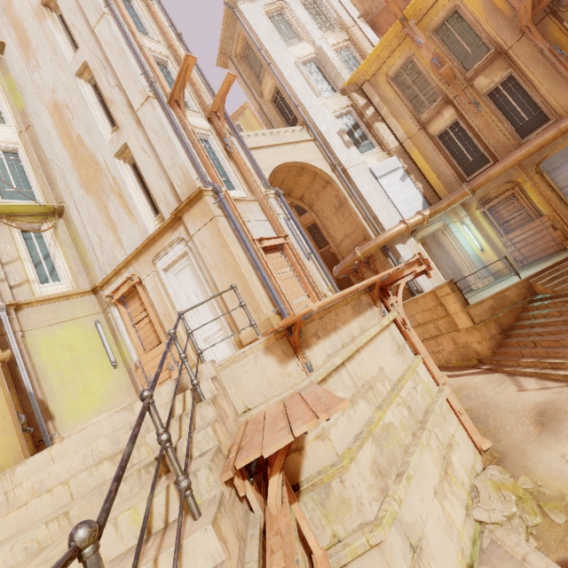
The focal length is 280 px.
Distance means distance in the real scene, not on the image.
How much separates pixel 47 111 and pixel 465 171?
18192mm

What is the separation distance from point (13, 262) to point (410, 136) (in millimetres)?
17228

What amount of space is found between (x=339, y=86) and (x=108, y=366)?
16.9 metres

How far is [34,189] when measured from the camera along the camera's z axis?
1113 cm

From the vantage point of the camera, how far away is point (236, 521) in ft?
7.70

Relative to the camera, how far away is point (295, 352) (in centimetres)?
482

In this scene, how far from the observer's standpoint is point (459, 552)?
15.9 feet

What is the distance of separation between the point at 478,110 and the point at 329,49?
8.70 m

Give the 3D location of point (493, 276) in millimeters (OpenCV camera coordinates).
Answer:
(9521, -342, 12883)

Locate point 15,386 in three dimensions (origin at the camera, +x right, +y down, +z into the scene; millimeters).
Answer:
(-7256, 2770, 7676)

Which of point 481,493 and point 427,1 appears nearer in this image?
point 481,493

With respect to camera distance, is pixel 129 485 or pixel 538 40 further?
pixel 538 40

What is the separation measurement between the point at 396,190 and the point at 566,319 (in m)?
8.29

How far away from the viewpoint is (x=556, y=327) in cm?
857

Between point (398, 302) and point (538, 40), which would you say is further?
point (538, 40)

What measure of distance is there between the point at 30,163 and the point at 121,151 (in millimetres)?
4718

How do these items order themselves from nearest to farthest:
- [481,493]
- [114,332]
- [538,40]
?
[481,493], [114,332], [538,40]

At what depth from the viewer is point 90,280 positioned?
10.4 m

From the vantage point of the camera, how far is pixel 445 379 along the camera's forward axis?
721 cm

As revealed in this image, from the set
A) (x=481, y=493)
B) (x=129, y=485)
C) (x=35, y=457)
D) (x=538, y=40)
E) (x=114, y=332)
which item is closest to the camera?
(x=129, y=485)

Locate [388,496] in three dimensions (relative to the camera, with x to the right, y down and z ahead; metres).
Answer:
(1.63, 3.32, 4.43)

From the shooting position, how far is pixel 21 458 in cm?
503

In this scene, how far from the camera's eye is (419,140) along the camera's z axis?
13.9 metres
